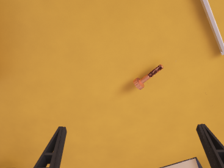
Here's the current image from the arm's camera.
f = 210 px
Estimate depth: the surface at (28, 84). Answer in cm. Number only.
26.4
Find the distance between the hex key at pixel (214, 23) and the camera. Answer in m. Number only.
0.211
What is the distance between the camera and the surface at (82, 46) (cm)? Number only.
23.3
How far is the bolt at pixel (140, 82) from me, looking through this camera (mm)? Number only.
249
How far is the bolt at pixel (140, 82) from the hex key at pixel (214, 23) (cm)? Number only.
9.6
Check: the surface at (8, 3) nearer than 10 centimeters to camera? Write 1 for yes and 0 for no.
0
